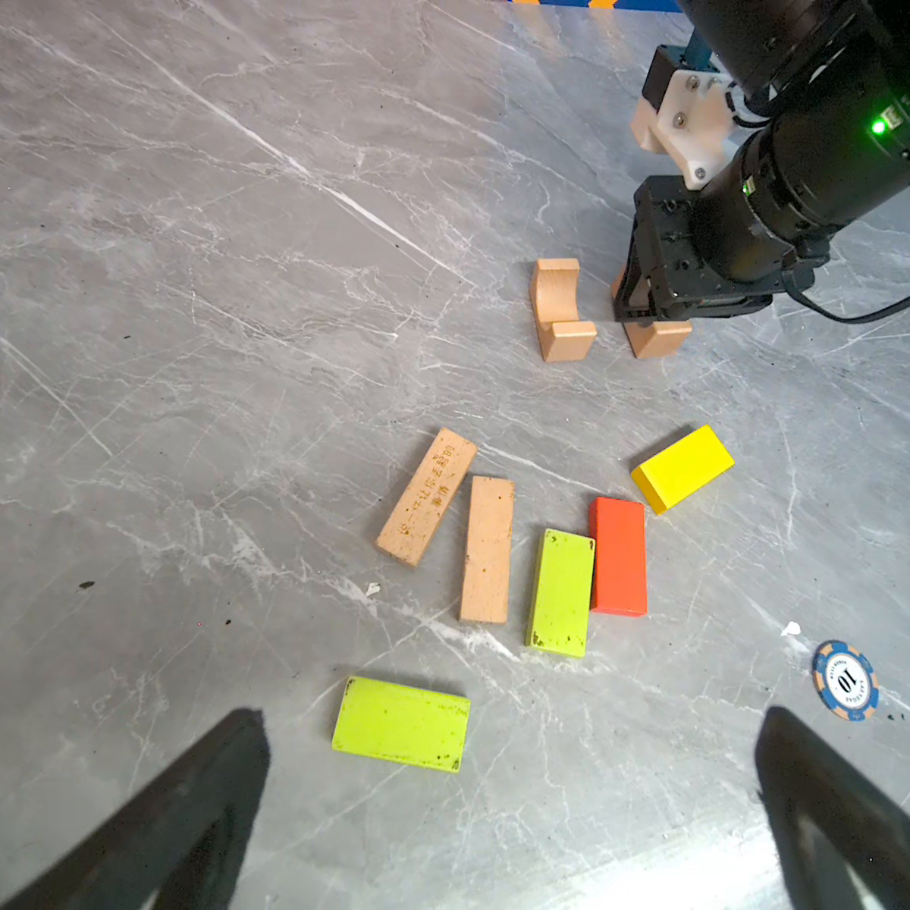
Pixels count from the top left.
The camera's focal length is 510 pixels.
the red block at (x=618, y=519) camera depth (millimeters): 300
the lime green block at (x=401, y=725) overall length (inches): 2.4
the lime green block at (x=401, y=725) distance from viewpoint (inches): 9.5
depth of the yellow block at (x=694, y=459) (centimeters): 32.3
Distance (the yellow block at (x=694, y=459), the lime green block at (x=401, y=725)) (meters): 0.219
